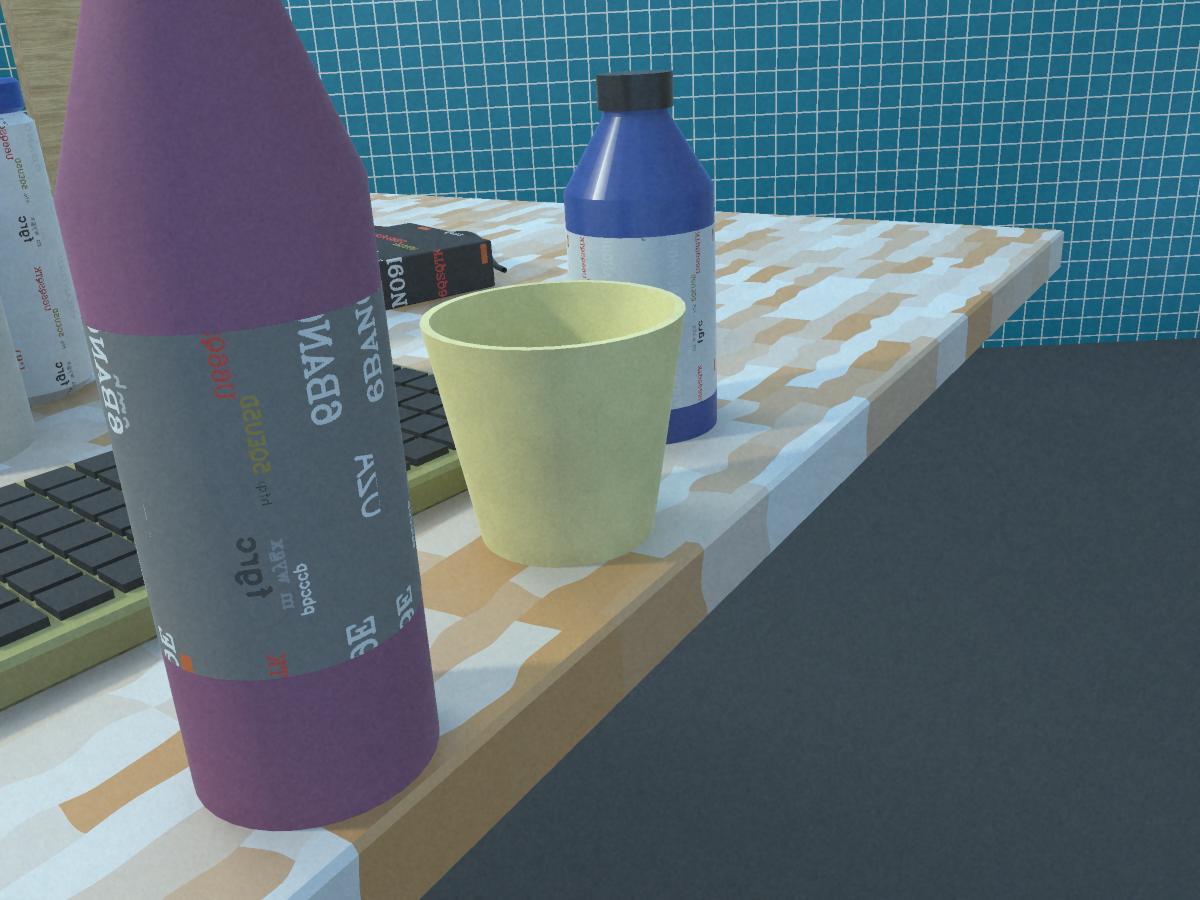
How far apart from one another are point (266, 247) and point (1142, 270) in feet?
9.656

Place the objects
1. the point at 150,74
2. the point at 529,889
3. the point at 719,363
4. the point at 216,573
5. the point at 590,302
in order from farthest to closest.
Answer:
the point at 529,889
the point at 719,363
the point at 590,302
the point at 216,573
the point at 150,74

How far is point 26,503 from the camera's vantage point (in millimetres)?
378

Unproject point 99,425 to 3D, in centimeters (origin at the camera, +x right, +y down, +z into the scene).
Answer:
(-23.4, -1.1, 50.2)

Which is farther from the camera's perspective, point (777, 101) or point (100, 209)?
point (777, 101)

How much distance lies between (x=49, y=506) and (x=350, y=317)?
0.220m

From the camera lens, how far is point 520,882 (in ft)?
3.791

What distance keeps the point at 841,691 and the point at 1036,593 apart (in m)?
0.418

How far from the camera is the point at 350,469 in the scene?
220 mm

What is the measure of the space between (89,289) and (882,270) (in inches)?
23.04

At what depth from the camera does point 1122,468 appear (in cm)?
206.4

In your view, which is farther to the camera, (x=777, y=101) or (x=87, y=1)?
(x=777, y=101)

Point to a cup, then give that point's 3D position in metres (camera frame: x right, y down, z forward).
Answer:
[559,412], at (-0.012, -0.011, 0.318)

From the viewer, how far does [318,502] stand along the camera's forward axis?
8.51 inches

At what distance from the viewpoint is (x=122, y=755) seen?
0.269m

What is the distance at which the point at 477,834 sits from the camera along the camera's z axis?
0.273 m

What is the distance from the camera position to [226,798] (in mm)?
241

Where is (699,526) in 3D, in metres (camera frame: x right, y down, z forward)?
(0.034, 0.026, 0.371)
